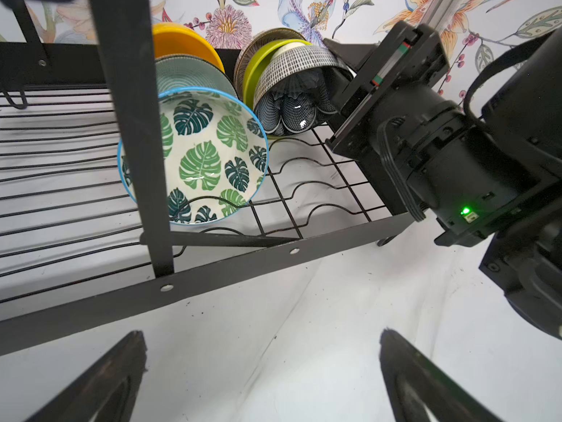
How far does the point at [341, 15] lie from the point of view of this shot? 20.3 in
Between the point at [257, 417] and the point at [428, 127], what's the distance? 9.1 in
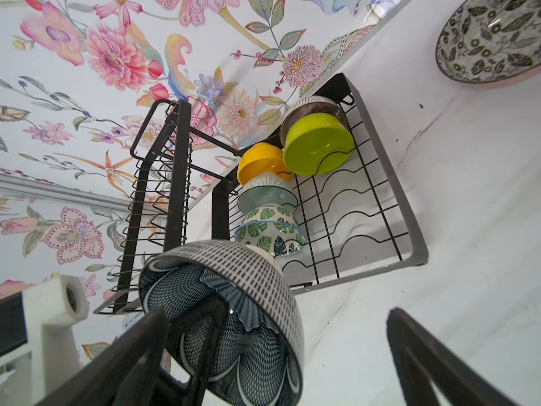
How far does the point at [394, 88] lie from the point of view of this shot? 13.9 in
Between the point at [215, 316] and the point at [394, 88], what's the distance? 15.4 in
